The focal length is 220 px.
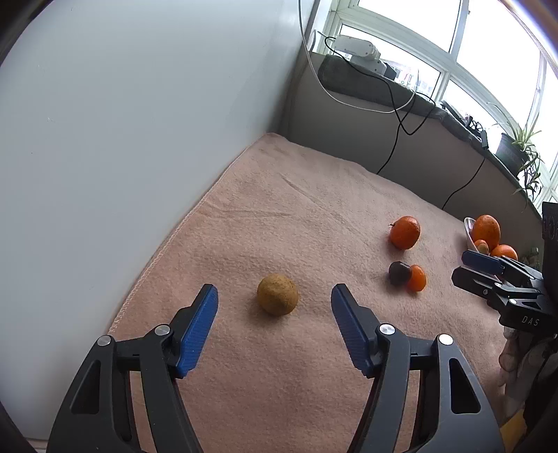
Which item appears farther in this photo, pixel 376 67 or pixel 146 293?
pixel 376 67

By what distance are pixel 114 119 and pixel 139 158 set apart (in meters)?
0.031

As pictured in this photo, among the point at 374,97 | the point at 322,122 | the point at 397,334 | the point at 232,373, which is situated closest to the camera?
the point at 397,334

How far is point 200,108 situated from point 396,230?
9.04 inches

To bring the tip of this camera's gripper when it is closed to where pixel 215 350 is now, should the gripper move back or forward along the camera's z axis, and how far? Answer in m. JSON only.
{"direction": "back", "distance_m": 0.019}

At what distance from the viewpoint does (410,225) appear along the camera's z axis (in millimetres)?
207

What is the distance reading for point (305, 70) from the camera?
14.80 inches

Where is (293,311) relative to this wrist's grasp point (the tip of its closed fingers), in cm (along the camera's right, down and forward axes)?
(1.3, 2.2, 1.5)

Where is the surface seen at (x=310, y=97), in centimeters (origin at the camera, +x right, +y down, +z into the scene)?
(8.1, -30.7, 41.5)

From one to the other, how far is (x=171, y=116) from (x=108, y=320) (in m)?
0.131

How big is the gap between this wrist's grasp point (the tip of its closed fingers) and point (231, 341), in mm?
44

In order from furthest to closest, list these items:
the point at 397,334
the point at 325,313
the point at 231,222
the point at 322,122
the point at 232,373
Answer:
the point at 322,122 > the point at 231,222 > the point at 325,313 > the point at 232,373 > the point at 397,334

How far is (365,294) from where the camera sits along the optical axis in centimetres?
16.7

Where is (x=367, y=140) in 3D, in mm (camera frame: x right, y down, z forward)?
(218, -214, 437)

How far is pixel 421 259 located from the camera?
0.729 feet

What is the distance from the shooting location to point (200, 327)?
8.4cm

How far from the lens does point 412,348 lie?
6.2 centimetres

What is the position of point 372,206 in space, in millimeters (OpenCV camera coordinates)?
(133, -35, 272)

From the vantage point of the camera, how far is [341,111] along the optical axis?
415 millimetres

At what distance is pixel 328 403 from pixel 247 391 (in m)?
0.052

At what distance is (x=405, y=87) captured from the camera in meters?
0.336

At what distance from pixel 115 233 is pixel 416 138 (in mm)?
563

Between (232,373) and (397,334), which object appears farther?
(232,373)

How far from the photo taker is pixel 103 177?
7.1cm

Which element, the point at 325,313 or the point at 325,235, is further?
the point at 325,235

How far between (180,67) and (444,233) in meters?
0.405

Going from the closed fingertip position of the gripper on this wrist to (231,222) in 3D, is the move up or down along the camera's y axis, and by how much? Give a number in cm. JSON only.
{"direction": "up", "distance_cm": 4.3}
